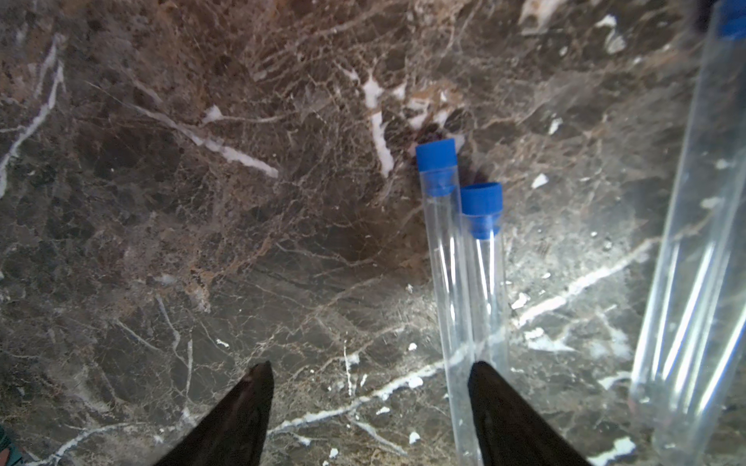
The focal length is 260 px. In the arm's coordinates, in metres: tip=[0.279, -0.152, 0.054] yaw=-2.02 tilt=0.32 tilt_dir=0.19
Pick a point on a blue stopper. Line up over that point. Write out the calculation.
Blue stopper: pixel (480, 196)
Going straight down, the gripper lands at: (382, 312)
Error right in the picture ≈ 0.041 m
Error up in the picture ≈ 0.058 m
Picture right, in the arm's axes = (cos(yaw), sin(yaw)) = (cos(-2.02), sin(-2.02)) = (-0.434, -0.901)
Picture up, in the arm's axes = (-sin(yaw), cos(yaw)) = (0.901, -0.434)
Move = error right × picture right + error up × picture up = 0.041 × (-0.434, -0.901) + 0.058 × (0.901, -0.434) = (0.034, -0.062) m
Target = tip + move = (0.279, -0.152) + (0.034, -0.062) = (0.313, -0.214) m
Distance to move = √(0.034² + (-0.062)²) = 0.071 m
Lined up before moving (within 0.02 m)? 0.071 ≥ 0.02, so no
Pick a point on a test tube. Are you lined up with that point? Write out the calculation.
Test tube: pixel (436, 154)
Going straight down, the gripper lands at: (382, 312)
Error right in the picture ≈ 0.023 m
Error up in the picture ≈ 0.073 m
Picture right, in the arm's axes = (cos(yaw), sin(yaw)) = (cos(-2.02), sin(-2.02)) = (-0.434, -0.901)
Picture up, in the arm's axes = (-sin(yaw), cos(yaw)) = (0.901, -0.434)
Move = error right × picture right + error up × picture up = 0.023 × (-0.434, -0.901) + 0.073 × (0.901, -0.434) = (0.056, -0.052) m
Target = tip + move = (0.279, -0.152) + (0.056, -0.052) = (0.335, -0.204) m
Distance to move = √(0.056² + (-0.052)²) = 0.076 m
Lined up (within 0.02 m)? 0.076 ≥ 0.02, so no
